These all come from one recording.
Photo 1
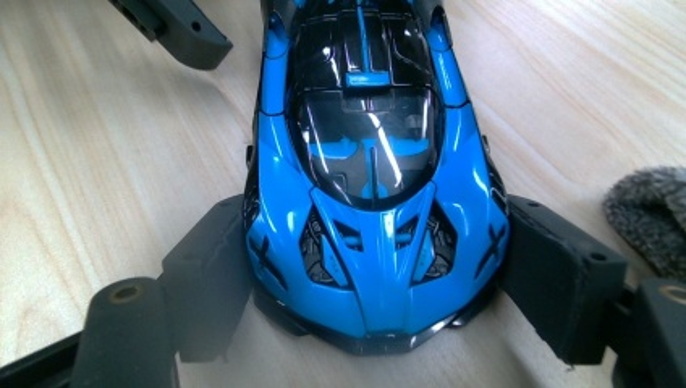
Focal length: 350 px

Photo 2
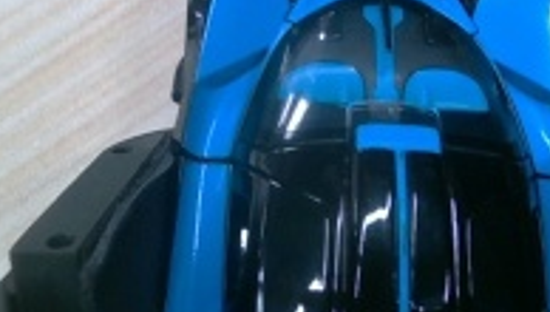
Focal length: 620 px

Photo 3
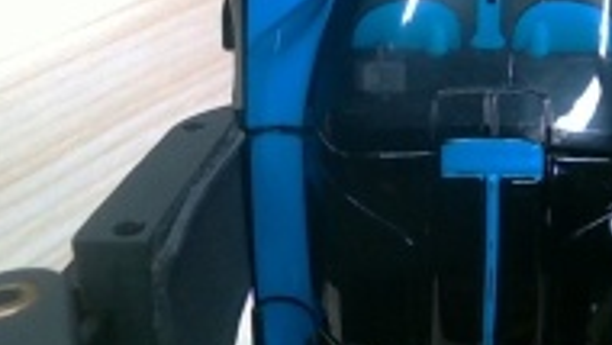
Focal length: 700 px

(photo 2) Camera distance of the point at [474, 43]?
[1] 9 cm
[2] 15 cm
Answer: 1
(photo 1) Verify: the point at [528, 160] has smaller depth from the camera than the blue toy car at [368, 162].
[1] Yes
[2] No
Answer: 2
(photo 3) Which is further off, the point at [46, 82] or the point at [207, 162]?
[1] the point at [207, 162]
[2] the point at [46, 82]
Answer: 2
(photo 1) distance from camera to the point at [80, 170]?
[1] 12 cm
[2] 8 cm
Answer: 1
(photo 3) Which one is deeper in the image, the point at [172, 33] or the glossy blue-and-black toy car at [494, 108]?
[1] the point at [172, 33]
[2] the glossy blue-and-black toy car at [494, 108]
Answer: 1
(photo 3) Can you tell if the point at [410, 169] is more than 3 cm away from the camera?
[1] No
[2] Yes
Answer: 2
